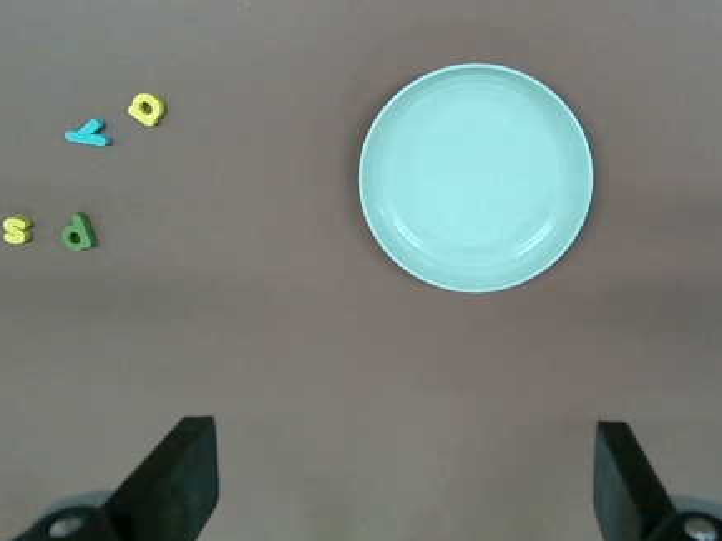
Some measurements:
wrist-cam end effector alignment to the blue plate at pixel (477, 166) (inches; count left and up as positive) = -1.4, +1.7
gripper advance needed to reach the blue plate at pixel (477, 166) (inches) = 16.0
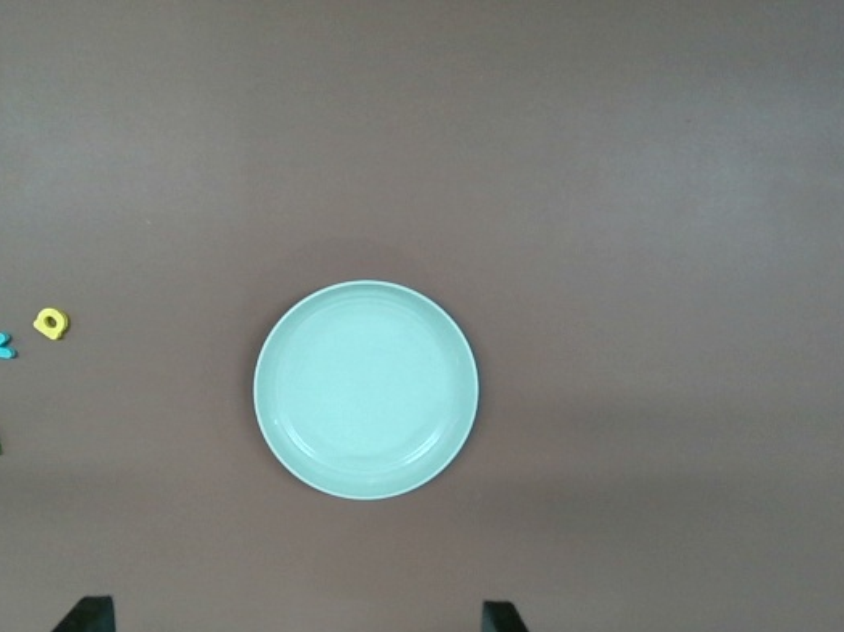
wrist-cam end effector alignment to the blue plate at pixel (367, 389) (inches; positive means left and up) = -1.4, +0.4
gripper advance needed to reach the blue plate at pixel (367, 389) (inches) = 16.2
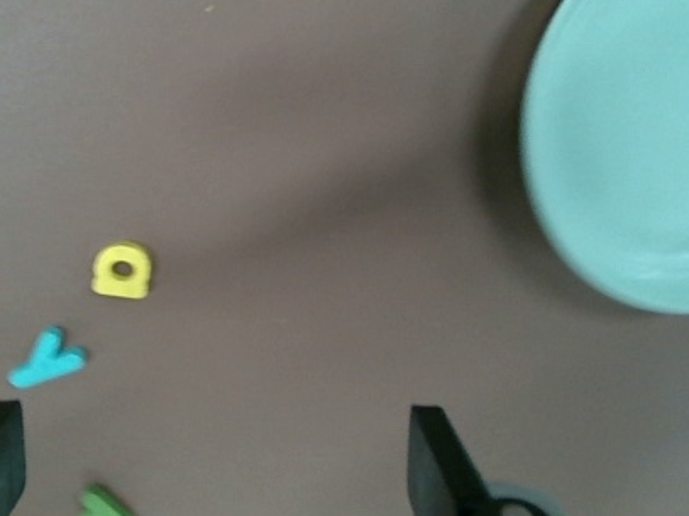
wrist-cam end effector alignment to the blue plate at pixel (661, 115) (inches; positive means left and up) = -8.2, +2.9
gripper advance needed to reach the blue plate at pixel (661, 115) (inches) = 6.5
